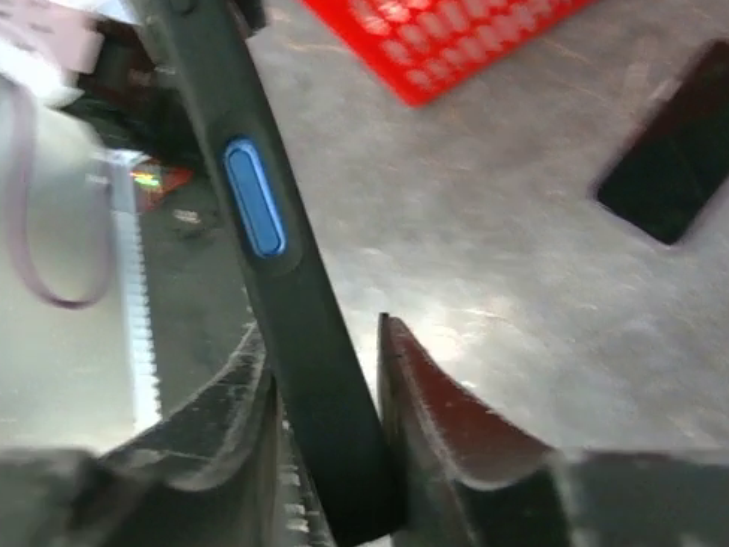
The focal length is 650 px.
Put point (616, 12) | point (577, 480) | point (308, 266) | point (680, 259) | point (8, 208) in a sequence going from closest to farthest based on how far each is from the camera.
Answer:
point (577, 480)
point (308, 266)
point (680, 259)
point (616, 12)
point (8, 208)

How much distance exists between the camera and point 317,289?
10.8 centimetres

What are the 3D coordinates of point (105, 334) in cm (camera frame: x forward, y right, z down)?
(58.9, -24.0, 5.6)

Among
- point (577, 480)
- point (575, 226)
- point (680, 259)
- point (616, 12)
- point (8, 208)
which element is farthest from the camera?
point (8, 208)

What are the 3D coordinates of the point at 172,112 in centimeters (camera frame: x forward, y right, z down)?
(55.2, -16.7, -14.0)

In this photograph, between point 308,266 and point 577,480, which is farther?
point 308,266

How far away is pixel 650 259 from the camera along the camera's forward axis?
0.430 metres

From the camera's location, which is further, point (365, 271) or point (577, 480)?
point (365, 271)

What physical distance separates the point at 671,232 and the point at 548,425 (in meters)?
0.149

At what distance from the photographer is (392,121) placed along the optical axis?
536mm

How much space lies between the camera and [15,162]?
0.713m

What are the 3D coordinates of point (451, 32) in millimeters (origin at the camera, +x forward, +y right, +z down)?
(446, 61, -168)

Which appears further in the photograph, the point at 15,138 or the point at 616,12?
the point at 15,138

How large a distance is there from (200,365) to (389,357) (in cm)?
44.8

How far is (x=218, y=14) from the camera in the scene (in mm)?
104

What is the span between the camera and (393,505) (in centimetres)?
10.9

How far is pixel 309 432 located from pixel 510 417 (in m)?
0.353

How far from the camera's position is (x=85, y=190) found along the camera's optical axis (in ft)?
2.147

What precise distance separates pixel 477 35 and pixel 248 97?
0.396 metres

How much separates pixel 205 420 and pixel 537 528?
0.179 feet

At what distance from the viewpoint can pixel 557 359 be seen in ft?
1.426

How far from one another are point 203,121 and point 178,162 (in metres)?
0.501

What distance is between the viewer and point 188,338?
550 millimetres
